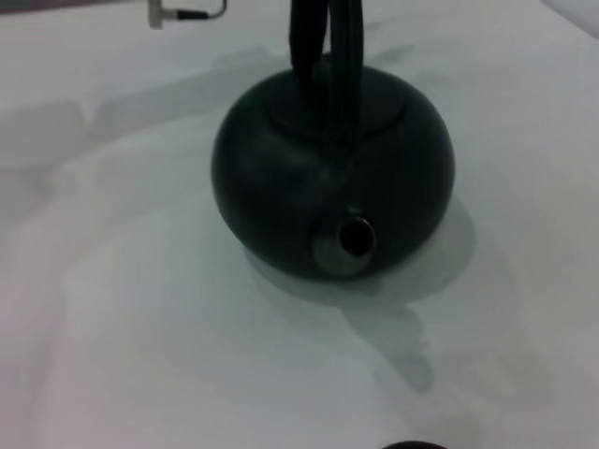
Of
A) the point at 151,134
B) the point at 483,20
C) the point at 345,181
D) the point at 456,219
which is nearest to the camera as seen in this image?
the point at 345,181

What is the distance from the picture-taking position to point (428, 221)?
284 mm

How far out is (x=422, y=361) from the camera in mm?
276

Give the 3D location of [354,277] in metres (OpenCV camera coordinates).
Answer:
(0.026, 0.028, 0.302)

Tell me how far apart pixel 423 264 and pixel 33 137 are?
0.301 meters

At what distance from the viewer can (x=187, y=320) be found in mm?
299

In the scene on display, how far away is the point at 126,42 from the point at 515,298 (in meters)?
0.423

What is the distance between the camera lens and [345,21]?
0.719 ft

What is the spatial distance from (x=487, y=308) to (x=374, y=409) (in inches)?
3.35

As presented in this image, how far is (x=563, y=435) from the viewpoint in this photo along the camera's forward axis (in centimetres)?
24.7

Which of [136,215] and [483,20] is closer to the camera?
[136,215]

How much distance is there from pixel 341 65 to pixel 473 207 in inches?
6.50

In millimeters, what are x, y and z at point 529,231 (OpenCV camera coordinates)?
(133, 3, 339)

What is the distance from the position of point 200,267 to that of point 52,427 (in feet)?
0.359

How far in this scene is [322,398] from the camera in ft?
0.864

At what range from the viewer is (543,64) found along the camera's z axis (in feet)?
1.596

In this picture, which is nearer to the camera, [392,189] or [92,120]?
[392,189]

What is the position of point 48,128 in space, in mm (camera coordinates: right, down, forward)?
(-196, -74, 435)

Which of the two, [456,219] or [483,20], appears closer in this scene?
[456,219]

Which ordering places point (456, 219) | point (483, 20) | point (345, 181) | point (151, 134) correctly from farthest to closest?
point (483, 20)
point (151, 134)
point (456, 219)
point (345, 181)

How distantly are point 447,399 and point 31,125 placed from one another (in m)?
0.362

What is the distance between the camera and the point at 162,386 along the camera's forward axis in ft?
0.888

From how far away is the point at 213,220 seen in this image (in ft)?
1.167
